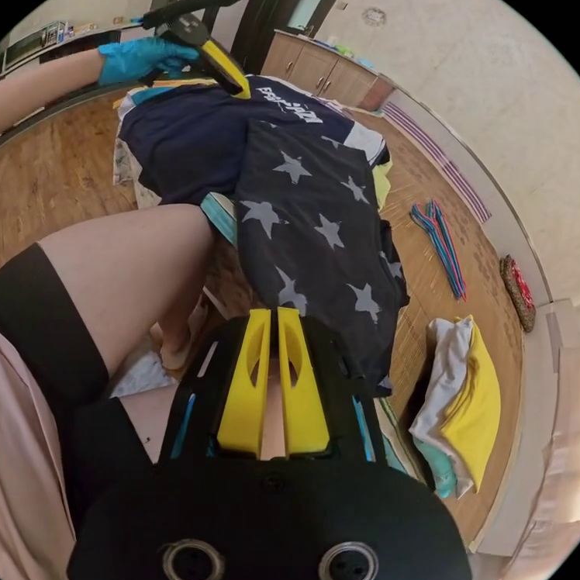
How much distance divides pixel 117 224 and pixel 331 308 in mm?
316

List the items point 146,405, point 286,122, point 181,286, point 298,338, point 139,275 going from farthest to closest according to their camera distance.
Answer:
point 286,122 → point 181,286 → point 139,275 → point 146,405 → point 298,338

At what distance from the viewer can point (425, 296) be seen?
0.512 m

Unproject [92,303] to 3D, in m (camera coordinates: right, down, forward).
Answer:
(-0.211, 0.009, 0.172)

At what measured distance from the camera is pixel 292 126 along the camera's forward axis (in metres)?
0.469

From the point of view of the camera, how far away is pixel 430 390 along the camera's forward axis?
12.12 inches

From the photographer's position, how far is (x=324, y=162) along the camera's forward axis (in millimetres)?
457

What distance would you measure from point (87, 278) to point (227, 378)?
224 mm

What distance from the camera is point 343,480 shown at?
4.0 cm

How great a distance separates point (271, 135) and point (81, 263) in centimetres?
44.8

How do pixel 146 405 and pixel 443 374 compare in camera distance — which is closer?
pixel 146 405

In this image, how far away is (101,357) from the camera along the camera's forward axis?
0.177 meters

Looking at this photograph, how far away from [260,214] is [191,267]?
136 mm

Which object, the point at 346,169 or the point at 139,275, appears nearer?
the point at 139,275

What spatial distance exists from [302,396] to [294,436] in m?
0.015

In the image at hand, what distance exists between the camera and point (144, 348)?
27.8cm

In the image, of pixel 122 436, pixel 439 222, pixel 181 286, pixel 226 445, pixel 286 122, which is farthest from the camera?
pixel 439 222

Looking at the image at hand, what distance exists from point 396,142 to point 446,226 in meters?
0.848

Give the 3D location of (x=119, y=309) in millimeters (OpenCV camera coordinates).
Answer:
(-197, 19, 202)

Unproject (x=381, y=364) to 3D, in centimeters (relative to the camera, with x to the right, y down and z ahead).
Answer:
(15.2, 11.8, 32.8)

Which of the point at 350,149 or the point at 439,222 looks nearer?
the point at 350,149

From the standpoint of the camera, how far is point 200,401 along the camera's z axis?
6.3 centimetres

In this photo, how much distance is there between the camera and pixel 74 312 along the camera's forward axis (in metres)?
0.153
